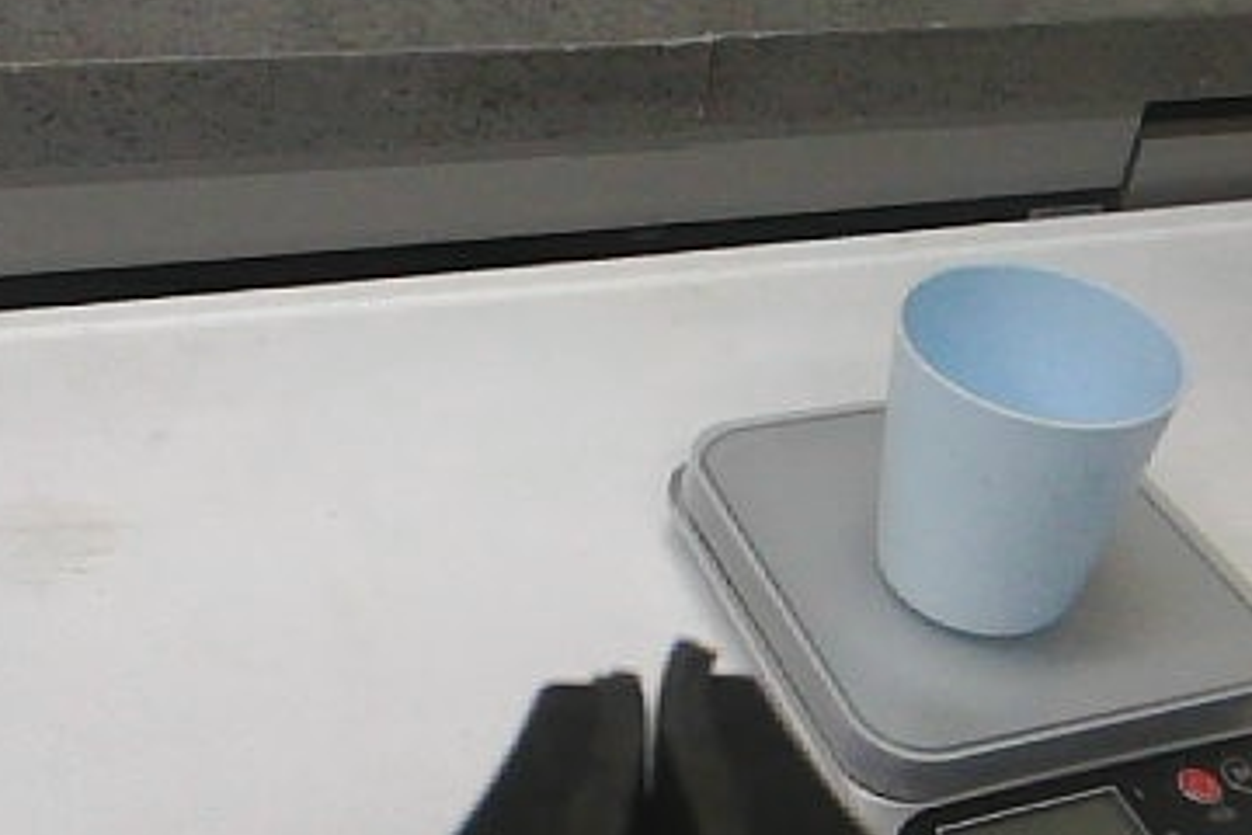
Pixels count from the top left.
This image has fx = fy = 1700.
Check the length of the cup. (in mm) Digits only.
101
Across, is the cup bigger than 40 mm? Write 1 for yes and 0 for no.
1
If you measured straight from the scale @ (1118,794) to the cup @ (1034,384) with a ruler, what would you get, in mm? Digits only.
112
